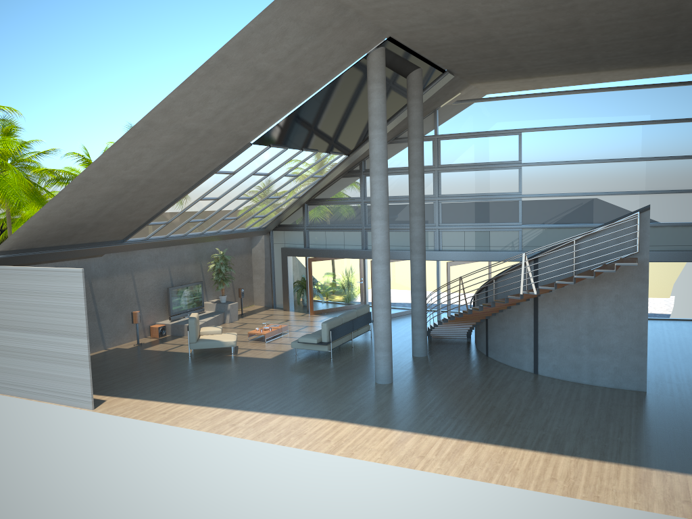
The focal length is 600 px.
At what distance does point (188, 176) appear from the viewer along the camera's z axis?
1362 cm

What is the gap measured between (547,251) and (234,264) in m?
12.5

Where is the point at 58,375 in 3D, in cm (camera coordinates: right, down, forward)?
(-573, 231, 1195)

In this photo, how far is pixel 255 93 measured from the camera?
11391 millimetres

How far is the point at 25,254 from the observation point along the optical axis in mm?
13025

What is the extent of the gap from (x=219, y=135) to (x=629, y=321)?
8994mm

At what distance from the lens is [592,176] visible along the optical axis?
16.6 metres

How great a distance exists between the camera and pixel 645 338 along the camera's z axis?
11588mm

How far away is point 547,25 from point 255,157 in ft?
22.9

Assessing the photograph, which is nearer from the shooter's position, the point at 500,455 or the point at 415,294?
the point at 500,455

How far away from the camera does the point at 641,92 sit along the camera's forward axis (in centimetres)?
1608

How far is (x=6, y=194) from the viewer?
653 inches

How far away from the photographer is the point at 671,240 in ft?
53.2

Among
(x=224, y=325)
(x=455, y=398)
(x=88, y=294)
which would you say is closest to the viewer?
(x=455, y=398)

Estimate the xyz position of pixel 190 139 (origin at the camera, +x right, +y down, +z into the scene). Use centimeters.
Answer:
(-308, -239, 1192)

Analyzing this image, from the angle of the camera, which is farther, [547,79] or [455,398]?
[547,79]

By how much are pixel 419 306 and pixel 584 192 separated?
20.0 feet

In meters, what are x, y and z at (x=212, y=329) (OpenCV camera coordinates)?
(-3.57, 1.87, 16.03)

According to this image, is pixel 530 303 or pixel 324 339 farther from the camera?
pixel 324 339

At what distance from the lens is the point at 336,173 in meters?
18.9

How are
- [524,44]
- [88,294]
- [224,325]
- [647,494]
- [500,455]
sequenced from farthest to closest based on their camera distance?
[224,325] > [88,294] > [524,44] > [500,455] > [647,494]

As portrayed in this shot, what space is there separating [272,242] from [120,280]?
6.38 m

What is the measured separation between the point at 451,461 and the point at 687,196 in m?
11.4
